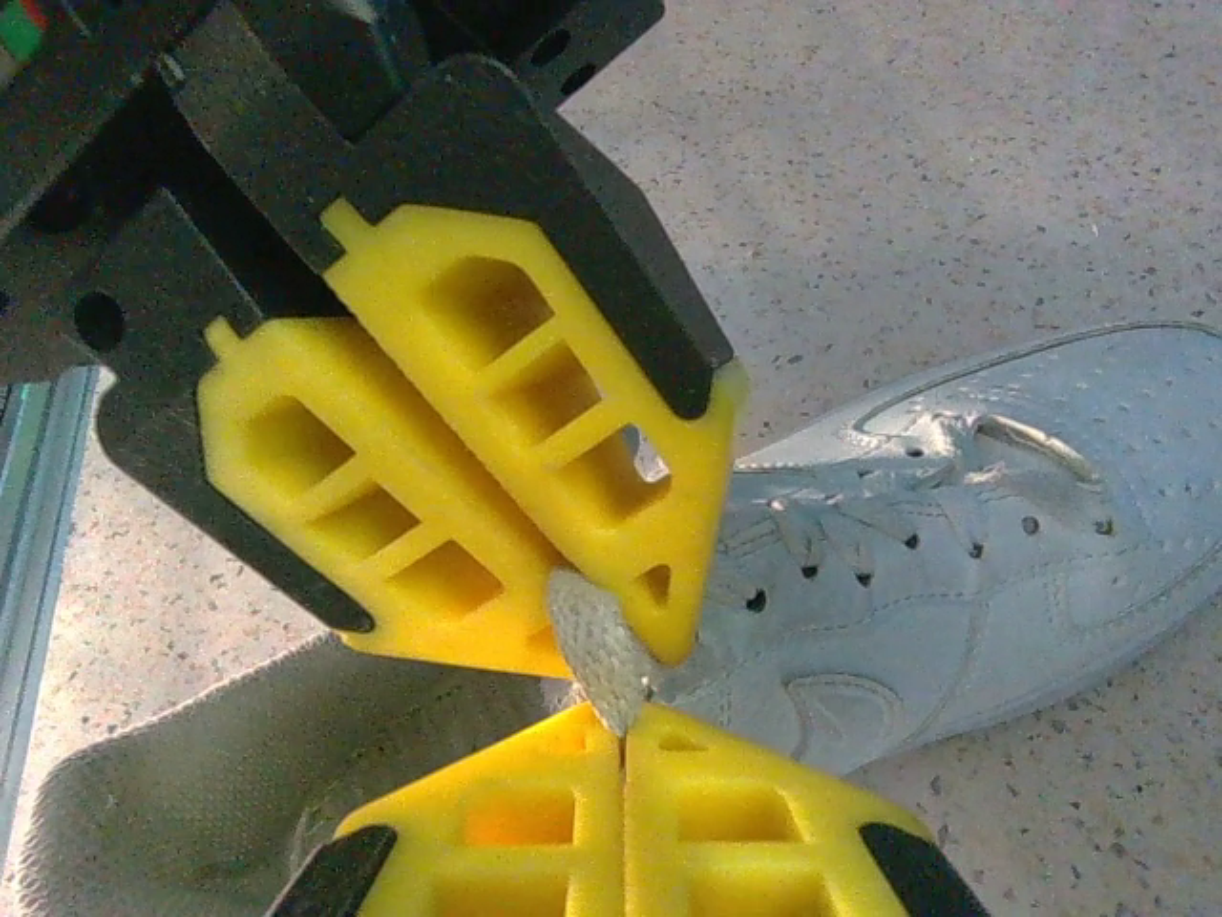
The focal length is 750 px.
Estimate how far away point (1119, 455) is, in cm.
15.8
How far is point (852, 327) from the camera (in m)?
0.272
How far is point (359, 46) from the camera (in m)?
0.062
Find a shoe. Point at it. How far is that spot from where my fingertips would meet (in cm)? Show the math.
Where the fingertips would meet: pixel (624, 744), depth: about 9.3 cm
Shoe: pixel (969, 543), depth: about 14.7 cm
Forward = object depth - fingertip depth = 14.7 - 9.3 = 5.4 cm
Right of the fingertips: about 6.9 cm
Down from the fingertips: about -1.9 cm
Distance = sqrt(forward^2 + right^2 + down^2) = sqrt(5.4^2 + 6.9^2 + (-1.9)^2) = 9.0 cm
